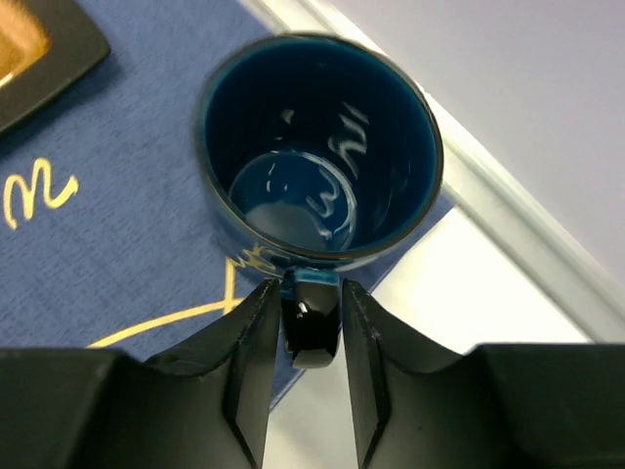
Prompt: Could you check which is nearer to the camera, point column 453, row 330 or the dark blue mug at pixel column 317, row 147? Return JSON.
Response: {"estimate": "dark blue mug at pixel column 317, row 147"}

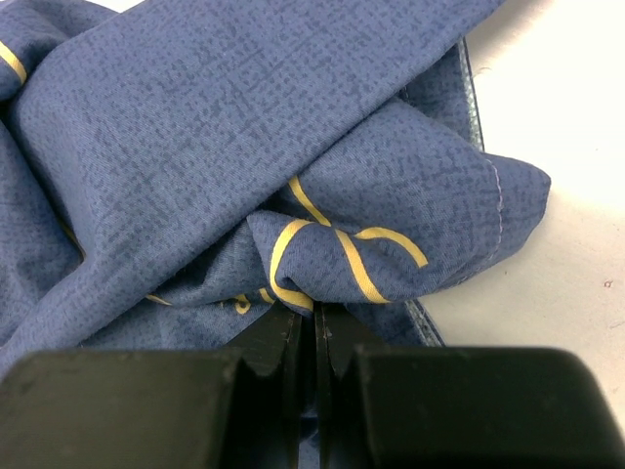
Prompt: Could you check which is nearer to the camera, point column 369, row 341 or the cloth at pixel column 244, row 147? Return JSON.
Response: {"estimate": "point column 369, row 341"}

